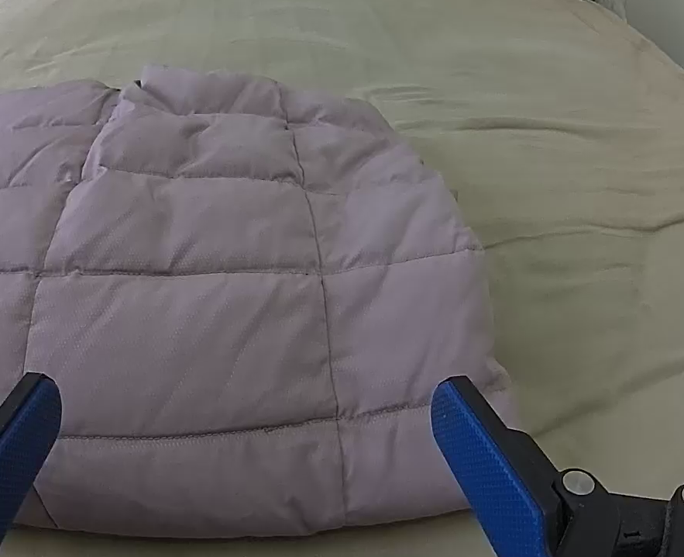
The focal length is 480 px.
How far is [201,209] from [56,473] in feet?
0.490

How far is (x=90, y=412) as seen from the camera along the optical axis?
171mm

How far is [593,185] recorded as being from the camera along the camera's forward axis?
44.6 cm

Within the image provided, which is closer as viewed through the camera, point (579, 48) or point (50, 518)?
point (50, 518)

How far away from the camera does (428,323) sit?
0.238 metres

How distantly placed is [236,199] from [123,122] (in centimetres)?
9.4

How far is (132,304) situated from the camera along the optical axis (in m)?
0.197

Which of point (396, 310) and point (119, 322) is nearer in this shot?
point (119, 322)

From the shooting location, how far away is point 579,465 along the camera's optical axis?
249 mm

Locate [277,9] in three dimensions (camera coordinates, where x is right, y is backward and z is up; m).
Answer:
(-0.088, -0.683, 0.431)

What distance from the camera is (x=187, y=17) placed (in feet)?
2.066

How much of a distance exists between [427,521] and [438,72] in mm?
526

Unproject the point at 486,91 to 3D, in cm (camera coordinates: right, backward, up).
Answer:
(18.9, -55.3, 22.6)

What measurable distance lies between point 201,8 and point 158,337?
0.668m

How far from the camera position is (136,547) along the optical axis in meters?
0.189

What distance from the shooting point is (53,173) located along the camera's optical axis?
24.0 cm

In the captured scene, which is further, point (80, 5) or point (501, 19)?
point (501, 19)

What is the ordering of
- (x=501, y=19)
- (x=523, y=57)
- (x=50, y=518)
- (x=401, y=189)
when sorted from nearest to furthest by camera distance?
1. (x=50, y=518)
2. (x=401, y=189)
3. (x=523, y=57)
4. (x=501, y=19)

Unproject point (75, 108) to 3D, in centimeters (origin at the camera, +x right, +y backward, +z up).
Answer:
(-19.1, -29.6, 12.5)

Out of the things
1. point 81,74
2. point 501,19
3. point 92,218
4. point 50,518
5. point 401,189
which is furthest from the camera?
point 501,19

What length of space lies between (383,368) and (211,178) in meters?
0.139

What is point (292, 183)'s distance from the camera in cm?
28.2

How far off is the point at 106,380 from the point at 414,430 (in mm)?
137
